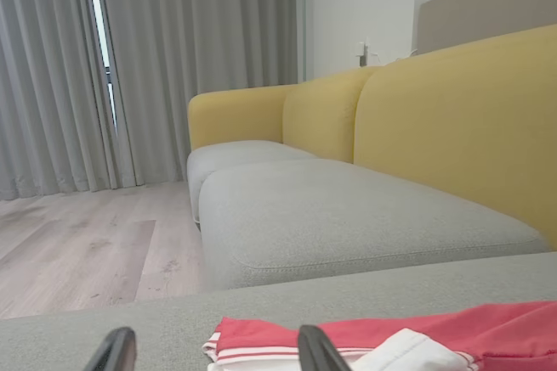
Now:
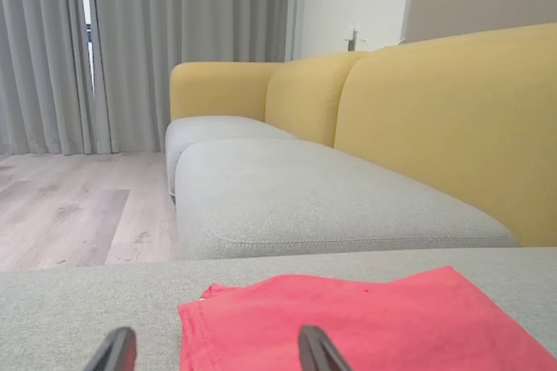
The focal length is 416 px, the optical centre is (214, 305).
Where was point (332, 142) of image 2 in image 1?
[351, 158]
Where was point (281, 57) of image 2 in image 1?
[294, 79]
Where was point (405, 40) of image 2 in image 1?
[416, 51]
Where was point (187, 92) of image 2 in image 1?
[205, 121]
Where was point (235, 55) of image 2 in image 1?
[249, 81]
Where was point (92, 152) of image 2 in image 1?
[117, 186]
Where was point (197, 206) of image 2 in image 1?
[222, 235]
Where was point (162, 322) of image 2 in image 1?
[195, 356]
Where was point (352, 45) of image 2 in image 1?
[364, 60]
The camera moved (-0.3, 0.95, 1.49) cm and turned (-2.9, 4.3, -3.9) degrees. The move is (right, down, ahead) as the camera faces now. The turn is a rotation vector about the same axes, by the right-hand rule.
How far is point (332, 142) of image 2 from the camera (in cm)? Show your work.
In image 1: (351, 158)
Lens distortion: small
Without the rotation = (351, 158) rotated by (2.9, -4.3, 3.9) degrees = (330, 146)
Parallax in y = 146 - 142 = 4 px, too small to triangulate
Estimated depth ≈ 161.7 cm
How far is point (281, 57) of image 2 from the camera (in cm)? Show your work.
In image 1: (294, 79)
Lens distortion: small
Without the rotation = (294, 79) rotated by (2.9, -4.3, 3.9) degrees = (280, 59)
Parallax in y = 59 - 57 = 2 px, too small to triangulate
Estimated depth ≈ 323.1 cm
